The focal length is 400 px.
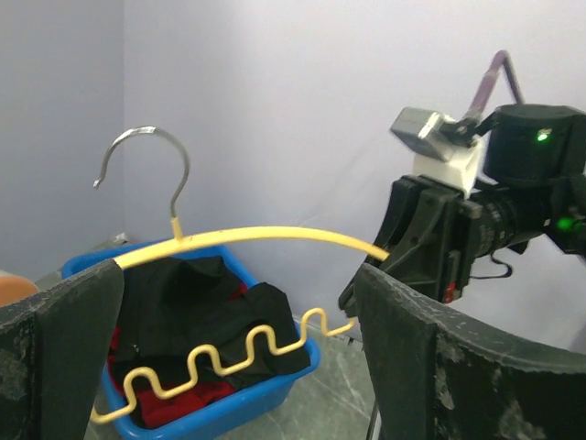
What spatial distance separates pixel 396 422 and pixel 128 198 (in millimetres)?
968

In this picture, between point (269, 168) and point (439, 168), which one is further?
point (269, 168)

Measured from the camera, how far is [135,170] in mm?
920

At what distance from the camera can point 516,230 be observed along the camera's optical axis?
362mm

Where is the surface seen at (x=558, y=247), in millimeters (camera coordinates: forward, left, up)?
(372, -234, -25)

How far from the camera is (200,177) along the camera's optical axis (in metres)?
0.86

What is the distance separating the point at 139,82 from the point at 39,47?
8.51 inches

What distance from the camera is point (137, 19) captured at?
76.9 centimetres

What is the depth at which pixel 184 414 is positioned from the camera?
0.48 m

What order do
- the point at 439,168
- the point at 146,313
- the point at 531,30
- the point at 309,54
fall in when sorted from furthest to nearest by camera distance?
the point at 309,54
the point at 531,30
the point at 146,313
the point at 439,168

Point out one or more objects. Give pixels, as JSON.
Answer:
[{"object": "blue bin", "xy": [223, 421]}]

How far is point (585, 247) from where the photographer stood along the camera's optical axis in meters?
0.36

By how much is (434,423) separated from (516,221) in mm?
322

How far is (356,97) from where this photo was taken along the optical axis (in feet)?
2.27

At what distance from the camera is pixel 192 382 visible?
0.48 m

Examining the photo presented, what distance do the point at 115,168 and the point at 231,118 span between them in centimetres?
32.9

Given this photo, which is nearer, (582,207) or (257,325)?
(582,207)

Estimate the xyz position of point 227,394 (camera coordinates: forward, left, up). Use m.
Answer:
(0.519, 0.088, -0.233)
